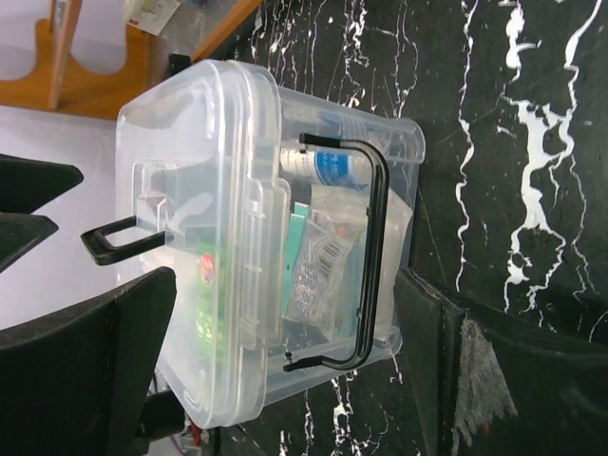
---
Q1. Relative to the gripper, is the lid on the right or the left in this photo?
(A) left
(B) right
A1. (A) left

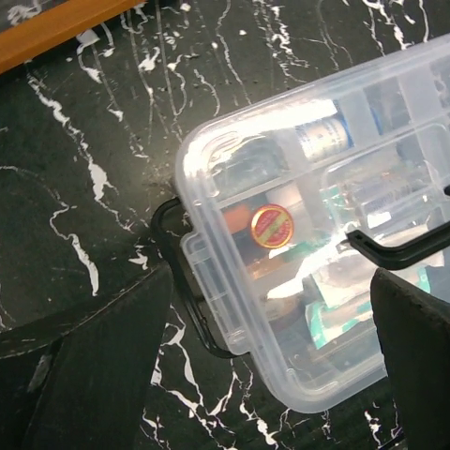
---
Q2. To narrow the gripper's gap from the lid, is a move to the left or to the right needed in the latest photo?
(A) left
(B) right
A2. (B) right

